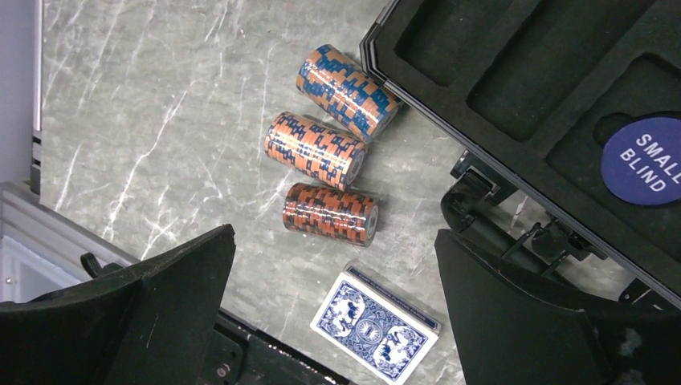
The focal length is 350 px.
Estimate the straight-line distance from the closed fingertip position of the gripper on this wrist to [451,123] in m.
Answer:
0.10

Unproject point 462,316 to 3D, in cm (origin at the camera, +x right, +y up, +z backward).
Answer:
(3.8, -4.1, -11.4)

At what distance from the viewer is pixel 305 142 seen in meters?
0.25

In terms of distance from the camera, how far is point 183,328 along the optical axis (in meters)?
0.10

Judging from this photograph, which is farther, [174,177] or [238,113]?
[174,177]

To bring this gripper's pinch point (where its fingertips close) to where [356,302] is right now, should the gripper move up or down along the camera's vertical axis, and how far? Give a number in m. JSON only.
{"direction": "down", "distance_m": 0.073}

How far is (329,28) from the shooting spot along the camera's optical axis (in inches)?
10.46

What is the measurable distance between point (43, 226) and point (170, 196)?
0.22 metres

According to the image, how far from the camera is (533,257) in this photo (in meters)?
0.23

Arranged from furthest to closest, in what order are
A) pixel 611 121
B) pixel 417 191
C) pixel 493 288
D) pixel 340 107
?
pixel 417 191, pixel 340 107, pixel 611 121, pixel 493 288

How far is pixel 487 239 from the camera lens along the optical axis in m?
0.23

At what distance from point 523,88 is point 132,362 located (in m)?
0.22

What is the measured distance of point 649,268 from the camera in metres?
0.18

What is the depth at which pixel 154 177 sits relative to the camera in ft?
1.18

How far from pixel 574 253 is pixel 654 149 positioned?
0.07 meters

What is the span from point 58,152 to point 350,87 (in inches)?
15.14

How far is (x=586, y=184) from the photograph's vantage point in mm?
191

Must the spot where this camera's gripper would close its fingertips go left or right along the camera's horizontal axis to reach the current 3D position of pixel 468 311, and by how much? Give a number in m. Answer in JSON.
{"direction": "right", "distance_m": 0.044}

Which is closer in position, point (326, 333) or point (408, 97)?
point (408, 97)

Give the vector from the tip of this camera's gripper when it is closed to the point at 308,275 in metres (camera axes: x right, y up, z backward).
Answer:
(-0.029, -0.058, -0.168)

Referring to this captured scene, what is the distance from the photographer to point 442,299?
27.8 centimetres

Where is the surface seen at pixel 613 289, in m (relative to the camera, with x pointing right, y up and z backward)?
(0.180, -0.066, -0.233)

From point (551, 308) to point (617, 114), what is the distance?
170 millimetres

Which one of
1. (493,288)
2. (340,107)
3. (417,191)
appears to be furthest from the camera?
(417,191)

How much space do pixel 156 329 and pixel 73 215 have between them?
43.3cm

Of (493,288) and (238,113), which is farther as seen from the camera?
(238,113)

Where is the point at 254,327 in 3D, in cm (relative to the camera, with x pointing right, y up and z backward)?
(-9.5, -14.1, -35.8)
